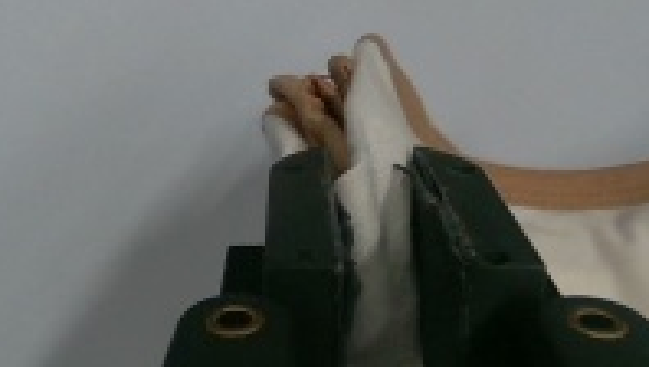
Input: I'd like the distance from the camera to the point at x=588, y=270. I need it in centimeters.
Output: 17.1 centimeters
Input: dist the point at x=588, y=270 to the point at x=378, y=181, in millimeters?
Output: 96 millimeters
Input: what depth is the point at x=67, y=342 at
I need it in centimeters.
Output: 17.1 centimeters
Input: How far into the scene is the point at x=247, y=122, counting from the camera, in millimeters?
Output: 214 millimeters
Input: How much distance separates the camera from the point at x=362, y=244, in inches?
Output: 3.6 inches
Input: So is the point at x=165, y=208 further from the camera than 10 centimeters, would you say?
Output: yes
